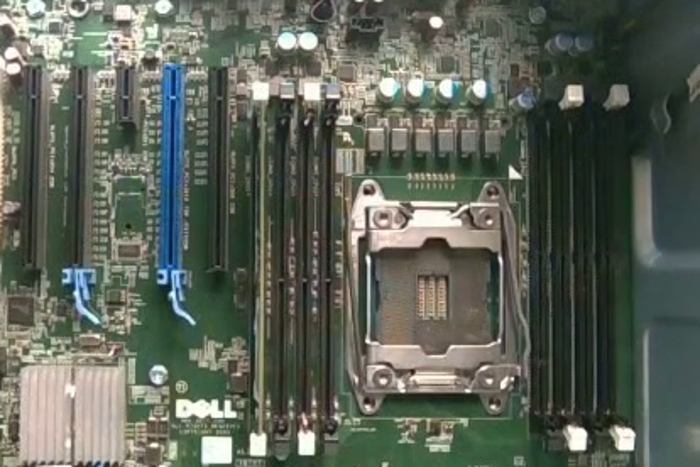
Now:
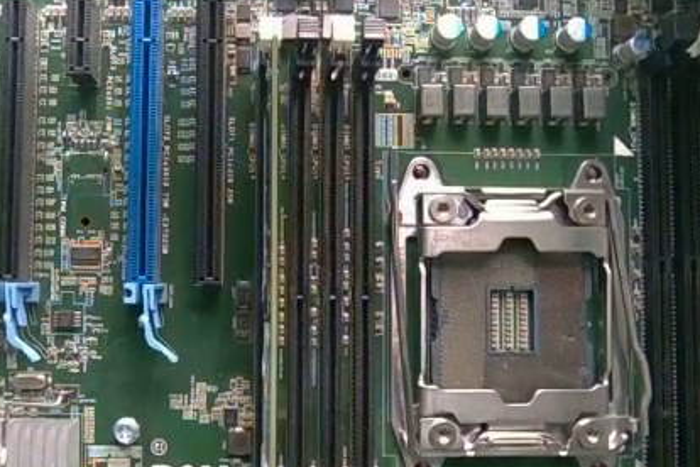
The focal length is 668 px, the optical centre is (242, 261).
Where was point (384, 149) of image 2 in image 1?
[342, 174]
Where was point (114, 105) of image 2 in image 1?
[148, 143]
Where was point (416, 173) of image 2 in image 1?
[365, 191]
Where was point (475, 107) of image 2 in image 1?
[407, 145]
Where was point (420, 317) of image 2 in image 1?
[366, 294]
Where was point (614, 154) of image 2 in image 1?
[509, 178]
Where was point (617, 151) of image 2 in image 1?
[511, 175]
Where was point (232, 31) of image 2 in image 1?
[233, 89]
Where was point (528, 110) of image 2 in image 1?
[445, 147]
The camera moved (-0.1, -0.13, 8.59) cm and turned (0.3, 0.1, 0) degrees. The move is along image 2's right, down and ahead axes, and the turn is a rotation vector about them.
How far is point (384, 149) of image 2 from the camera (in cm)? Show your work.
Match in image 1: (342, 174)
Lens distortion: small
Without the rotation = (342, 174) rotated by (-0.3, -0.1, 0) degrees = (341, 178)
Disparity in x = 341 - 384 = -43 px
Pixels from centre = 341 - 242 = 99 px
Depth = (focal length * move right - pixels from centre * move ahead) / disparity = (668 * (-0.1) - 99 * 8.59) / (-43) = (-66.8 - 850.41) / (-43) = -917.21 / (-43) = 21.3 cm
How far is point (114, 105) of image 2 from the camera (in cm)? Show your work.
Match in image 1: (148, 143)
Lens distortion: small
Without the rotation = (148, 143) rotated by (-0.3, -0.1, 0) degrees = (147, 147)
Disparity in y = 147 - 105 = 42 px
Pixels from centre = 147 - 261 = -114 px
Depth = (focal length * move down - pixels from centre * move ahead) / disparity = (668 * (-0.13) - (-114) * 8.59) / 42 = (-86.84 - (-979.26)) / 42 = 892.42 / 42 = 21.2 cm
